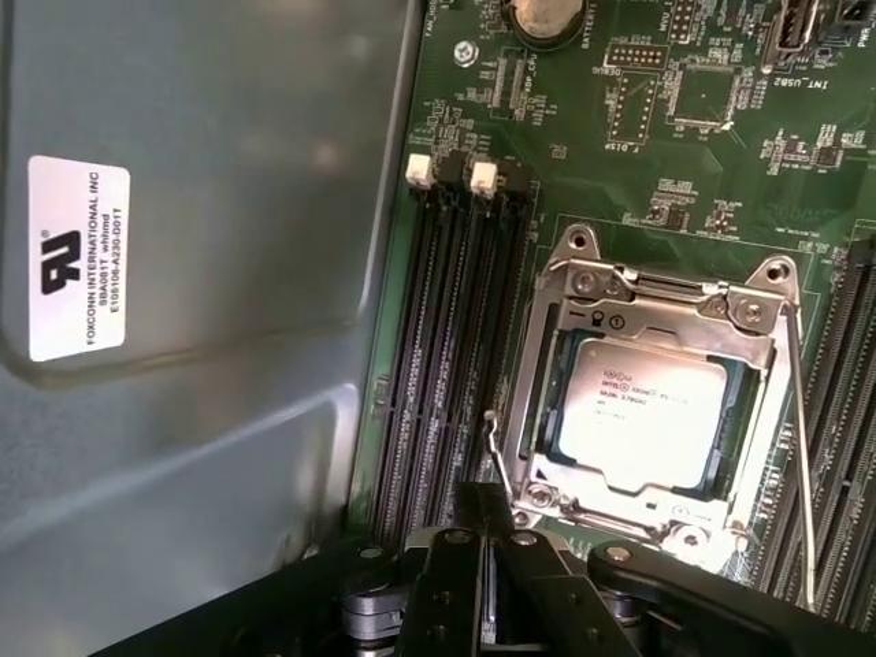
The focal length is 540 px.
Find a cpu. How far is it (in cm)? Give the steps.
Location: (639, 415)
Edge pixels: (564, 403), (714, 436)
Apparent size = √((714 - 564)² + (436 - 403)²) = 154 px
Real size ≈ 4.3 cm
Depth = focal length × real size / apparent size = 540 × 4.3 / 154 = 15.1 cm
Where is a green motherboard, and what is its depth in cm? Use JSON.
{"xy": [683, 125], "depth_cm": 15.5}
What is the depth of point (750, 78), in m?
0.148
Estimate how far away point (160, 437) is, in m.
0.108
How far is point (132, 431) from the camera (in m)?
0.101
